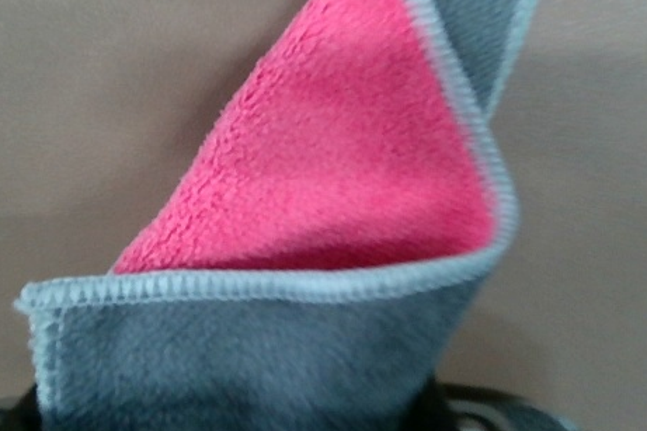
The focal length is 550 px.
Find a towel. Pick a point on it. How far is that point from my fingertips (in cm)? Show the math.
Where the fingertips would meet: pixel (251, 357), depth ≈ 16.4 cm
Towel: pixel (253, 350), depth ≈ 10.5 cm
Ahead = object depth - fingertip depth = 10.5 - 16.4 = -5.9 cm
Right of the fingertips ≈ 0.4 cm
Down from the fingertips ≈ -2.3 cm
Distance = √(ahead² + right² + down²) = √((-5.9)² + 0.4² + (-2.3)²) = 6.3 cm
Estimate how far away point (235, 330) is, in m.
0.104
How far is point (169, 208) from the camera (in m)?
0.115
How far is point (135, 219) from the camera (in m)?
0.149
